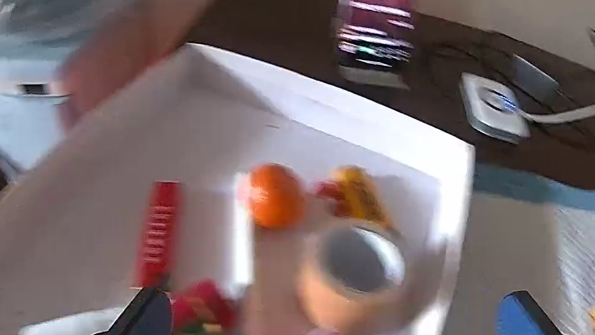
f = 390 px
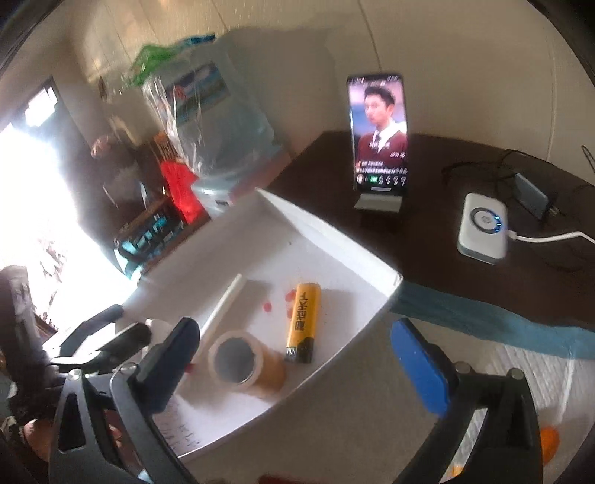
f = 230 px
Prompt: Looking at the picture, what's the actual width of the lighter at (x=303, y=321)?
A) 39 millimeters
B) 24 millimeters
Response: B

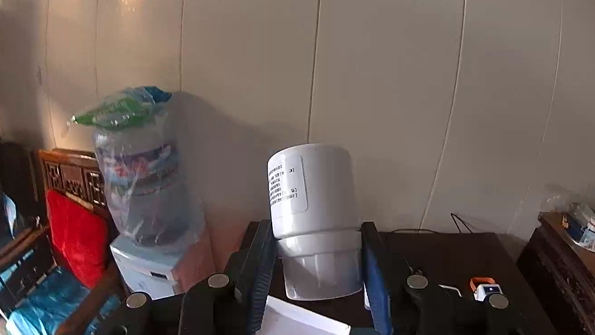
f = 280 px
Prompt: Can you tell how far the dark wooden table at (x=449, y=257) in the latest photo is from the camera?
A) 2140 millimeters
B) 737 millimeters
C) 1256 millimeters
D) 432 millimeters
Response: B

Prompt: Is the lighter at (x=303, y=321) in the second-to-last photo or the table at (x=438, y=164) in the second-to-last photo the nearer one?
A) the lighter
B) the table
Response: A

